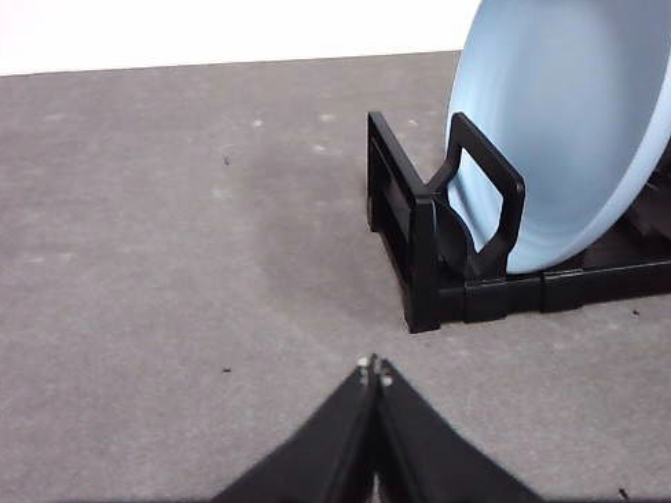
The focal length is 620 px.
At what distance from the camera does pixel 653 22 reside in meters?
0.27

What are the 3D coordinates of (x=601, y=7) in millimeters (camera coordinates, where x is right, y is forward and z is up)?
(137, 316, 126)

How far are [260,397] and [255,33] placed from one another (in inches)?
21.49

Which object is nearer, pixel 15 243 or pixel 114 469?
pixel 114 469

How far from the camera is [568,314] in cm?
33.2

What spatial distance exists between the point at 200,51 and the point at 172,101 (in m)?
0.13

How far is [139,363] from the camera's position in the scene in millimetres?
312

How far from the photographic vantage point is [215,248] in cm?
40.0

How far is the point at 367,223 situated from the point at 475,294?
0.390 ft

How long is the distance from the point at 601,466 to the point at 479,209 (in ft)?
0.59

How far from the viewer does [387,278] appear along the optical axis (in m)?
0.37

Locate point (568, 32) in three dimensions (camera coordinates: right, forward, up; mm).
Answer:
(129, 341, 122)

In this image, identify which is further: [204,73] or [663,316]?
[204,73]

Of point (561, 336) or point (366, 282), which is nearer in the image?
point (561, 336)

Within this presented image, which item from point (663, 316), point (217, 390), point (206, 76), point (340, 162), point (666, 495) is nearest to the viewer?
point (666, 495)

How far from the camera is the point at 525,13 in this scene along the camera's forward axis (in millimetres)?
376

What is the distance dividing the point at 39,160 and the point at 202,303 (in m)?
0.26

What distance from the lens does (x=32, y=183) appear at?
484 millimetres

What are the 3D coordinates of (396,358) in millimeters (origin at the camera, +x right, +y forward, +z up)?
(30, 309, -53)

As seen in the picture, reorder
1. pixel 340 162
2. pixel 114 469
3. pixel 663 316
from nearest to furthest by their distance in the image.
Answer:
1. pixel 114 469
2. pixel 663 316
3. pixel 340 162

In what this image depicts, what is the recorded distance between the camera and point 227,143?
0.54m

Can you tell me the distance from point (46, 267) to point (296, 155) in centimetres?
21.0

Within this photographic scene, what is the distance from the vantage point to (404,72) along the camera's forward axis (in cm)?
69.3
